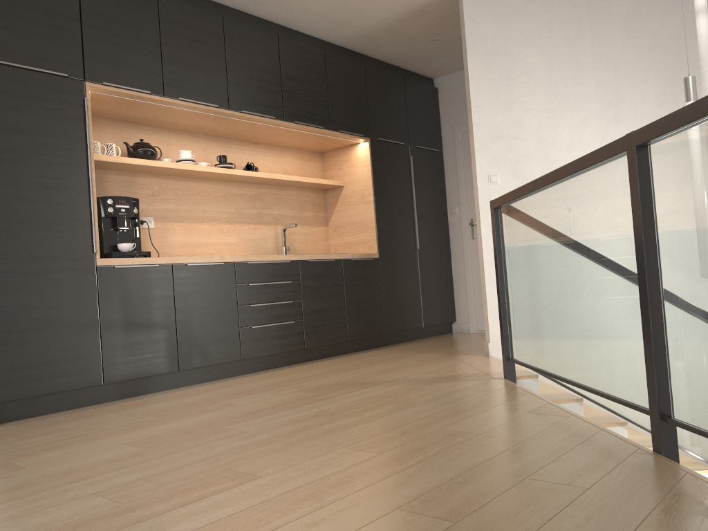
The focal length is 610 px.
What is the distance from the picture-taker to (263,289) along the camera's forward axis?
4506mm

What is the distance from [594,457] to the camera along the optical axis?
74.9 inches

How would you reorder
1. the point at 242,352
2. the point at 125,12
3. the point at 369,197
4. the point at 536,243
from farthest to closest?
the point at 369,197 > the point at 242,352 > the point at 125,12 > the point at 536,243

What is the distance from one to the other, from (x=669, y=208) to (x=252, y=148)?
4036 mm

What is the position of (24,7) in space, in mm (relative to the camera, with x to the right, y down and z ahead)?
(-1819, -1422, 3386)

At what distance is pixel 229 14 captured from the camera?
14.9 feet

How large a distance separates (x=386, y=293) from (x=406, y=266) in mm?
413

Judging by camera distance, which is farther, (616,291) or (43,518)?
(616,291)

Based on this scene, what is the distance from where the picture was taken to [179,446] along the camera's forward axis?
7.99ft

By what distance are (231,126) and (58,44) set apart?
1449mm

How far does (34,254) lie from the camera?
10.9ft

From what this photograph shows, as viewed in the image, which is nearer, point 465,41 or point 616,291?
point 616,291

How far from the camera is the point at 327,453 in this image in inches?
85.6

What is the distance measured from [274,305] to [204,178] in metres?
1.20

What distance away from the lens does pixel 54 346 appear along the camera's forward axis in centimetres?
337

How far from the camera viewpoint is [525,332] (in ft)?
10.2

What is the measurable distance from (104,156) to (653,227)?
3.38m

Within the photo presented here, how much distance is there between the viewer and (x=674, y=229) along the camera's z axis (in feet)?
5.78

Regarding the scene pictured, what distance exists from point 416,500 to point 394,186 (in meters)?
4.37

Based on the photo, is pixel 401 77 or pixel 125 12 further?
pixel 401 77

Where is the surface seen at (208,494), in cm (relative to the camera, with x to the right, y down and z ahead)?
(-43, 68, 183)

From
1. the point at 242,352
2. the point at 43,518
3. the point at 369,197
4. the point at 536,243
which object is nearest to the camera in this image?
the point at 43,518

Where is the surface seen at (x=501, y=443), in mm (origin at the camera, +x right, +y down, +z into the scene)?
(514, 620, 2134)
